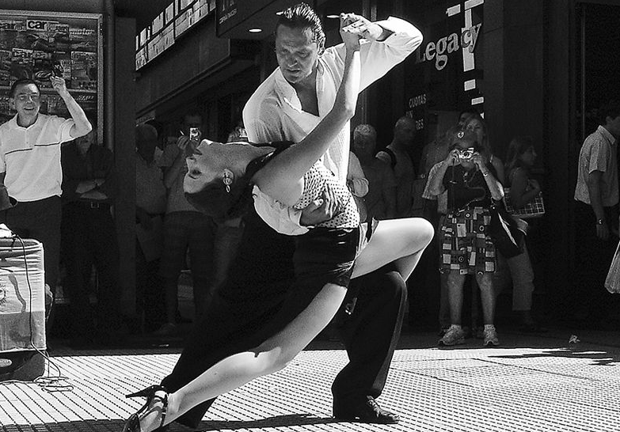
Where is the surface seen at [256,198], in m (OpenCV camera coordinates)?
(-0.21, -0.07, 4.14)

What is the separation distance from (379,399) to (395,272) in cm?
88

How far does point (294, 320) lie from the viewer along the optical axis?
4.01m

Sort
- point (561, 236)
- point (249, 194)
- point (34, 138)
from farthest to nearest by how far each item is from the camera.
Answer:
point (561, 236)
point (34, 138)
point (249, 194)

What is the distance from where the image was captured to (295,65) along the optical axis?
163 inches

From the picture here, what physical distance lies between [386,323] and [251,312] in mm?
608

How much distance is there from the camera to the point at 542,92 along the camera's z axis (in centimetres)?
1010

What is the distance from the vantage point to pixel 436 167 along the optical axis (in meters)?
8.57

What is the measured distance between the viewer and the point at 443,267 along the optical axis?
27.9 ft

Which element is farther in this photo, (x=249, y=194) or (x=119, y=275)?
(x=119, y=275)

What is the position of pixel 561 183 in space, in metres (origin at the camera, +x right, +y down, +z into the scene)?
(2.41, -0.31, 9.98)

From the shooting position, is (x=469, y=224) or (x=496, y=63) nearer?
(x=469, y=224)

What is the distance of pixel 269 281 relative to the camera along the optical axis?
4.24 m

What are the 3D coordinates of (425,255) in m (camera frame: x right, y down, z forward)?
(1.04, 0.36, 9.41)

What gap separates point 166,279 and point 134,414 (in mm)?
5309

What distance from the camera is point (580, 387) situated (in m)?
5.68

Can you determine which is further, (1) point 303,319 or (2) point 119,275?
(2) point 119,275

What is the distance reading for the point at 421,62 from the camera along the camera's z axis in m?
11.8

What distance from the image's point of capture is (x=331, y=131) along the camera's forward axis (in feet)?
12.5

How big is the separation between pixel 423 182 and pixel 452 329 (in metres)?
1.65

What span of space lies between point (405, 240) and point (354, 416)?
0.78 m

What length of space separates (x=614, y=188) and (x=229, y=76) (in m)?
9.49

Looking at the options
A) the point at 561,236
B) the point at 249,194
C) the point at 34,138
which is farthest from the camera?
the point at 561,236
